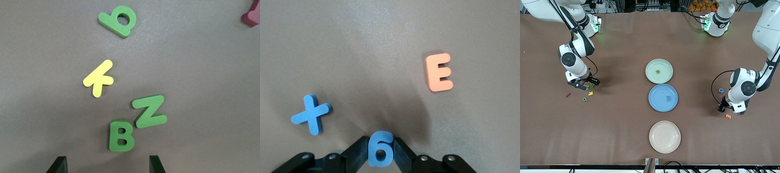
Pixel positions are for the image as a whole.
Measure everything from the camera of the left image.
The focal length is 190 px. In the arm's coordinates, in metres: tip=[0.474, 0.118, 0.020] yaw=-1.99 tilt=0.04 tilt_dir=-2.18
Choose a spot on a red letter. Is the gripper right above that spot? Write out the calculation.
Red letter: pixel (255, 7)
Spot straight below the gripper: (108, 149)
Offset right in the image: about 0.140 m
Offset up in the image: about 0.139 m
Image right, in the arm's axes = (cos(yaw), sin(yaw)) = (cos(-1.99), sin(-1.99)) = (-0.407, -0.913)
Image up, in the arm's axes = (-sin(yaw), cos(yaw)) = (0.913, -0.407)
Move = offset right * image right + offset up * image up = 0.140 * (-0.407, -0.913) + 0.139 * (0.913, -0.407) = (0.070, -0.184) m
Goal = tip + move = (0.474, 0.118) + (0.070, -0.184) = (0.544, -0.066) m
Length of the move = sqrt(0.070^2 + (-0.184)^2) = 0.197 m
Lined up (within 0.02 m)? 0.197 >= 0.02, so no
